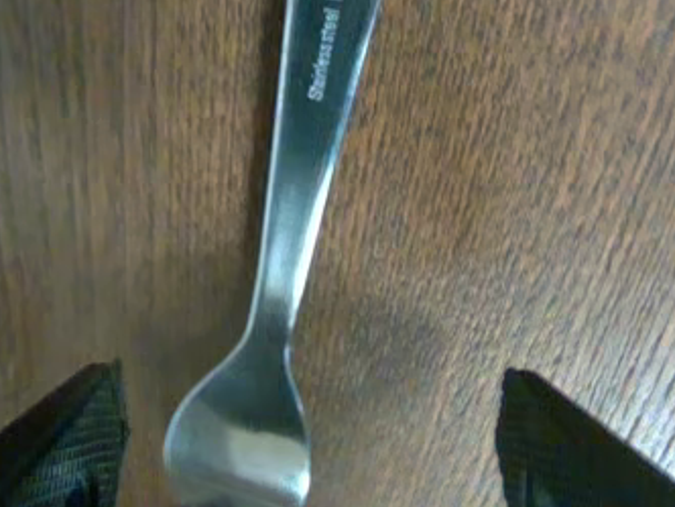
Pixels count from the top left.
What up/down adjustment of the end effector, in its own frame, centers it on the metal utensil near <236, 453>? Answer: Down 1 in.
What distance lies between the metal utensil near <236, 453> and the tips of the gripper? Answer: 1 in.
